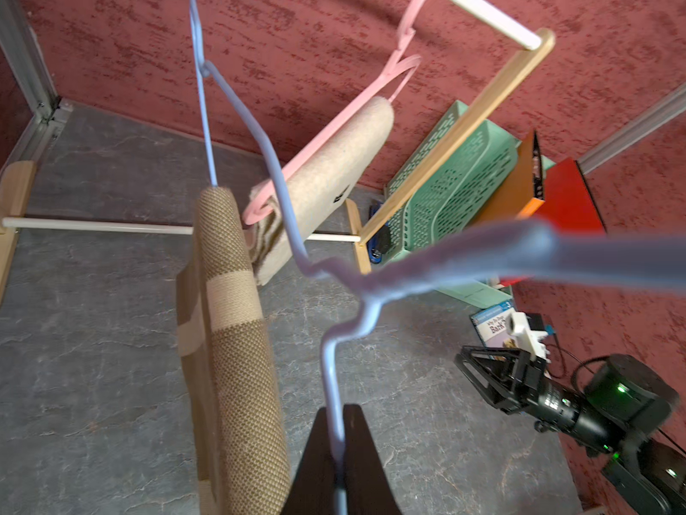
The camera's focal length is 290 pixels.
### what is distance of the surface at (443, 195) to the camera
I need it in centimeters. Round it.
69cm.

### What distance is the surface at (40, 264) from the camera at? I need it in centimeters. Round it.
41cm.

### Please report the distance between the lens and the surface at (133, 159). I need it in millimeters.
536mm.

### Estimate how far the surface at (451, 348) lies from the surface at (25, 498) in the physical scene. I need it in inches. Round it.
28in.

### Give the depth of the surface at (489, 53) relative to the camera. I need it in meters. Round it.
0.53m.

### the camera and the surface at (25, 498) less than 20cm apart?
No.

